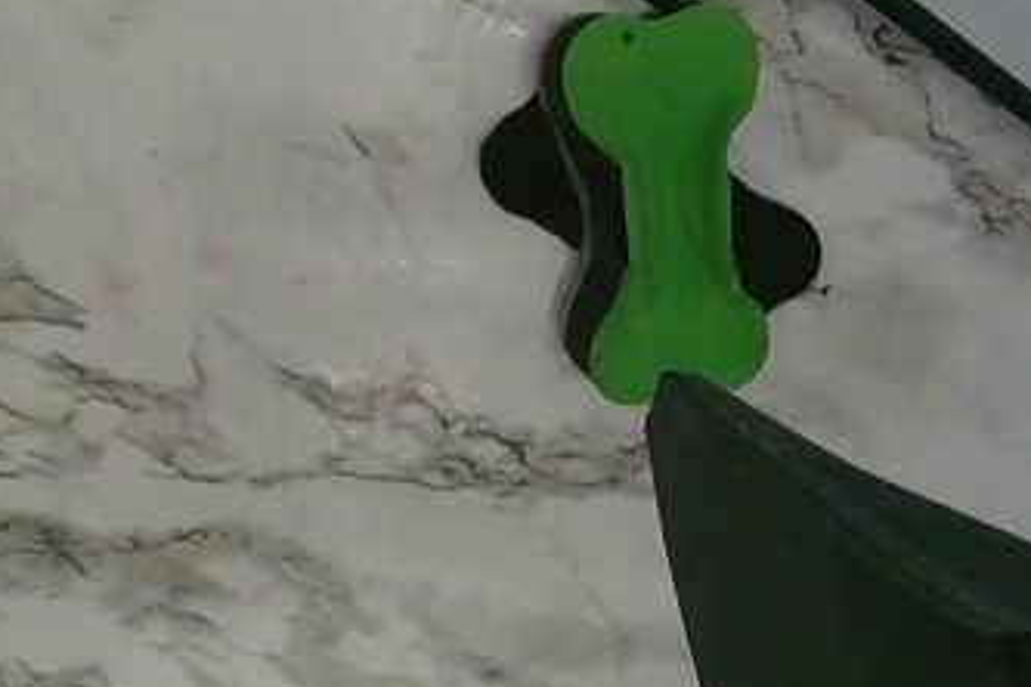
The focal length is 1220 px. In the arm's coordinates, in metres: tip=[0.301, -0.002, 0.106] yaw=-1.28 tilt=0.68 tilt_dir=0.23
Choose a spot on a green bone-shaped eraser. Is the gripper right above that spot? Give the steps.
Green bone-shaped eraser: at (664, 199)
Where the gripper would land: (286, 252)
Error right in the image ≈ 0.069 m
Error up in the image ≈ 0.013 m
Image right, in the arm's axes = (cos(yaw), sin(yaw)) = (cos(-1.28), sin(-1.28)) = (0.287, -0.958)
Image up, in the arm's axes = (-sin(yaw), cos(yaw)) = (0.958, 0.287)
Move = error right * image right + error up * image up = 0.069 * (0.287, -0.958) + 0.013 * (0.958, 0.287) = (0.032, -0.062) m
Target = tip + move = (0.301, -0.002) + (0.032, -0.062) = (0.333, -0.064) m
Distance to move = sqrt(0.032^2 + (-0.062)^2) = 0.070 m
Lined up (within 0.02 m)? 0.070 >= 0.02, so no
